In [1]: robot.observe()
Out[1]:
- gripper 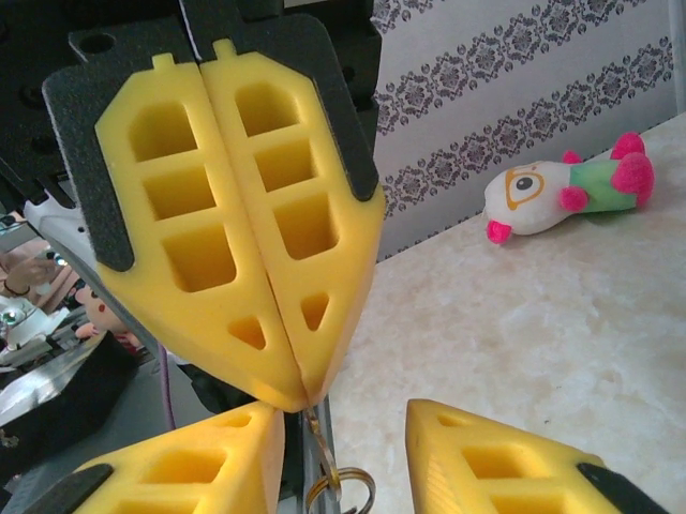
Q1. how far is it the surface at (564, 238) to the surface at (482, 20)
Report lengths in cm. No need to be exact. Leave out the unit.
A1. 35

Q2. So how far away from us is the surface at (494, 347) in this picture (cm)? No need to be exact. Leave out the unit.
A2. 44

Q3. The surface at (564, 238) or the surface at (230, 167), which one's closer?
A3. surface at (230, 167)

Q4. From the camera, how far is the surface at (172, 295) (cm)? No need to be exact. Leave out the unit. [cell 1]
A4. 7

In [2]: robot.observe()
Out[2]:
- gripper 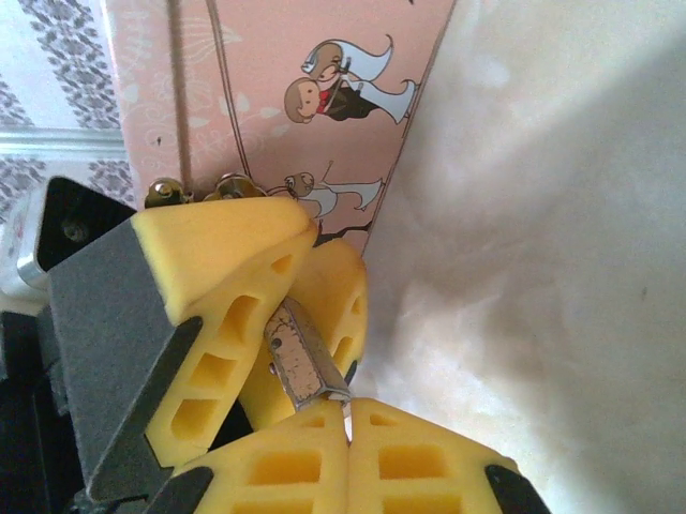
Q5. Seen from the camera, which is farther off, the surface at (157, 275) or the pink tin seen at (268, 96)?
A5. pink tin seen at (268, 96)

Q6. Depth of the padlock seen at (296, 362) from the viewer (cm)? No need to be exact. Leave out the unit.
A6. 9

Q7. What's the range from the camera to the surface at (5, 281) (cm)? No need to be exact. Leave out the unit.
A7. 14

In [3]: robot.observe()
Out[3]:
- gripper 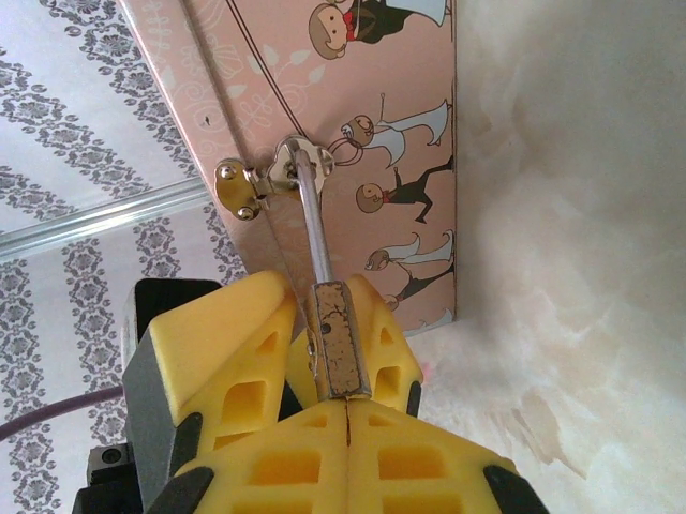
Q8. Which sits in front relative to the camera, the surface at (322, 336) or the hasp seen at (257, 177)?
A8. surface at (322, 336)

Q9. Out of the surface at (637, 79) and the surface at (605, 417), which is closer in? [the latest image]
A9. surface at (637, 79)

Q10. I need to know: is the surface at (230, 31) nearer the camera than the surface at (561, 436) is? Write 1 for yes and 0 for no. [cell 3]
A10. 1

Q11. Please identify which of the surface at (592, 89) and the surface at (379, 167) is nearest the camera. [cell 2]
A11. surface at (592, 89)

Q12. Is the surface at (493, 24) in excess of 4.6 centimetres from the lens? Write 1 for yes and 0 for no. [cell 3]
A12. 1

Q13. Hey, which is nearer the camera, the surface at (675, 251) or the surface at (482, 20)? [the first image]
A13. surface at (675, 251)

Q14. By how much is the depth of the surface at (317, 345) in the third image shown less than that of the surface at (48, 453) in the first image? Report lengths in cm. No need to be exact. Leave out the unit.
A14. 57

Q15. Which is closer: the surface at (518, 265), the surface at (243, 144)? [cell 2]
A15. surface at (518, 265)

